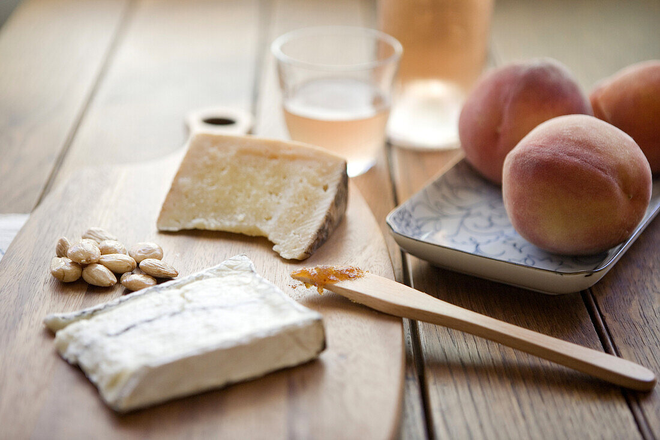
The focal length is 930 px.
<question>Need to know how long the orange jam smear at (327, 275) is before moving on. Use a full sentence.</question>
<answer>The object referred to as the orange jam smear at (327, 275) is roughly 3 cm long.</answer>
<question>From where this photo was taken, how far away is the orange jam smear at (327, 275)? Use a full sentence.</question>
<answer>The distance from the camera to the orange jam smear at (327, 275) is 44 cm.</answer>
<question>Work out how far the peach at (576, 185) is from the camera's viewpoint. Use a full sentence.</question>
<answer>The peach at (576, 185) is at a depth of 44 cm.</answer>
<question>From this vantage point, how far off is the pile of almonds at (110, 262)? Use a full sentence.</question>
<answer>The camera sees the pile of almonds at (110, 262) at a depth of 45 cm.</answer>
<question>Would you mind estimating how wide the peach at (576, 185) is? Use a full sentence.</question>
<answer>The span of the peach at (576, 185) from edge to edge is 7 cm.</answer>
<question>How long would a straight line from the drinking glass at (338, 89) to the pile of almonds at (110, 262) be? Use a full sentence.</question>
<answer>In the real scene, the drinking glass at (338, 89) and the pile of almonds at (110, 262) are separated by 21 cm, point to point.</answer>
